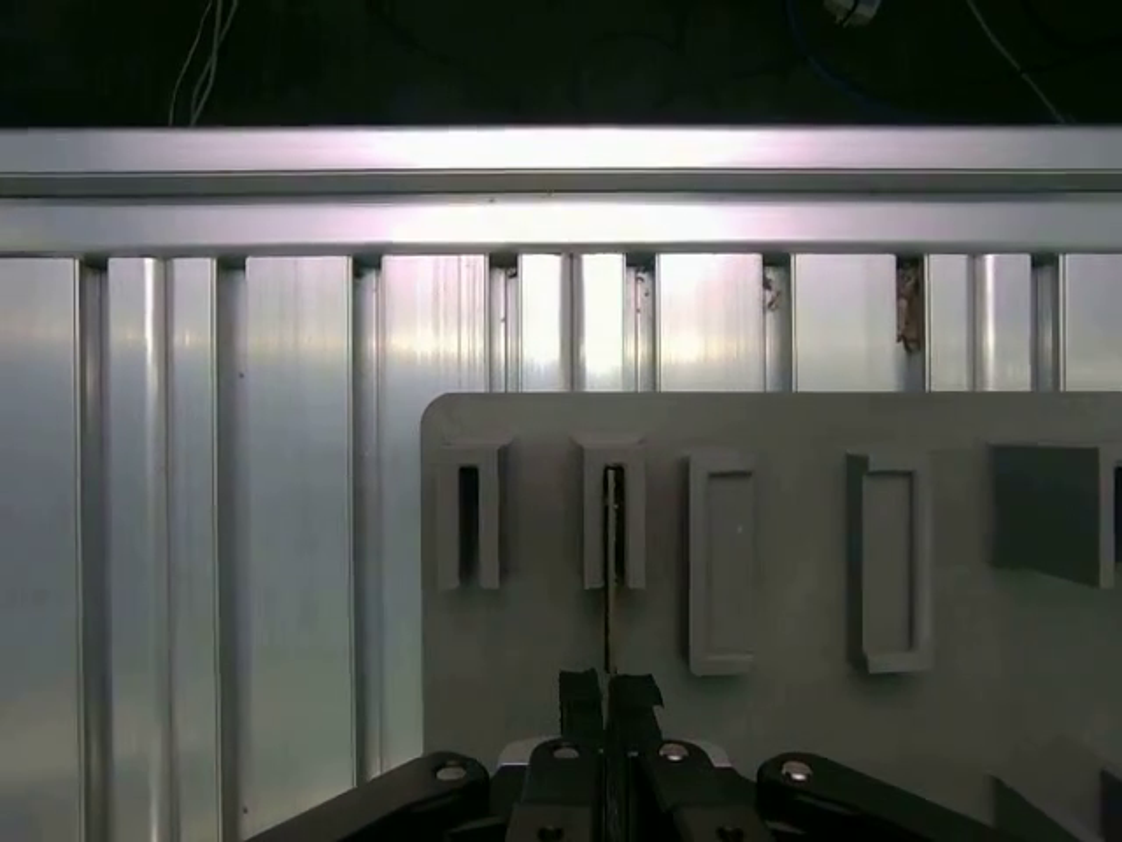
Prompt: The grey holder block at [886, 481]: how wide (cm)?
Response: 2.1 centimetres

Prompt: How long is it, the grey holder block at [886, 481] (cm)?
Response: 5.9 centimetres

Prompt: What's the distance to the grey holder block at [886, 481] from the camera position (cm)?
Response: 18.6 centimetres

